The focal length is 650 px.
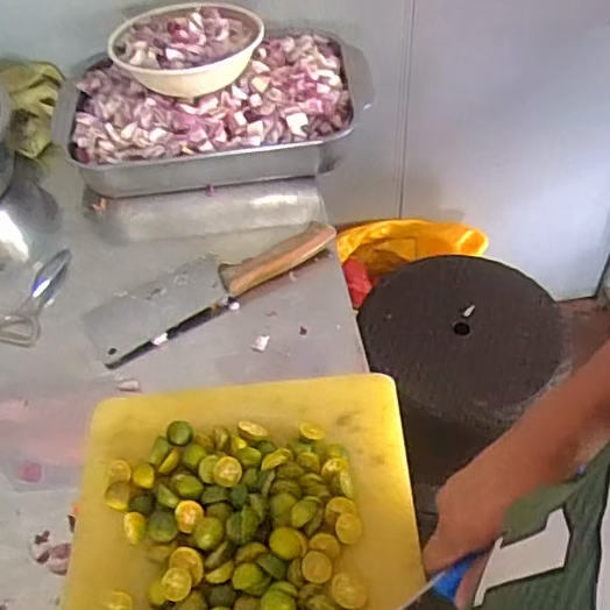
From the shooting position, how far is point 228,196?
89.3 centimetres

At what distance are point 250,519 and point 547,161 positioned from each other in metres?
1.055

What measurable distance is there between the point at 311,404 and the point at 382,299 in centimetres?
36.7

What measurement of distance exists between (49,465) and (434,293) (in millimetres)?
583

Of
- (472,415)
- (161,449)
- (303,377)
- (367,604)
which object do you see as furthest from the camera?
(472,415)

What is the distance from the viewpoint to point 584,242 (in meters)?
1.475

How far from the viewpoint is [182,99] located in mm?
860

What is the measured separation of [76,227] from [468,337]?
0.576 meters

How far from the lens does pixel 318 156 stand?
84.2 centimetres

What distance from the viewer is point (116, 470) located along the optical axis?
1.962ft

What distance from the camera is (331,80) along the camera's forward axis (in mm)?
889

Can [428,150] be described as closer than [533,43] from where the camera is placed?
No

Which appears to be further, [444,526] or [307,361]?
[307,361]

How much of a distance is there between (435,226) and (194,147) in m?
0.612

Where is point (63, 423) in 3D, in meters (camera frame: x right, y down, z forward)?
(-0.249, 0.122, 0.672)

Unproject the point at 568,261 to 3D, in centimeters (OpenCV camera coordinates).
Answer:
(61.0, -10.1, 151.2)

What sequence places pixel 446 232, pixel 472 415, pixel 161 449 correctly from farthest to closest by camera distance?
pixel 446 232 > pixel 472 415 > pixel 161 449

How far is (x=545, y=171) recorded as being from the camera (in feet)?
4.407

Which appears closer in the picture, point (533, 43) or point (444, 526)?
point (444, 526)

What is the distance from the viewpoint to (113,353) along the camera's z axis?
28.39 inches

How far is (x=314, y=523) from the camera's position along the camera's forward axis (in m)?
0.552

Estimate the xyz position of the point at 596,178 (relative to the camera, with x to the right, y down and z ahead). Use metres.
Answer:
(0.609, -0.264, 1.364)

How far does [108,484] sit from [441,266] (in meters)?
0.612
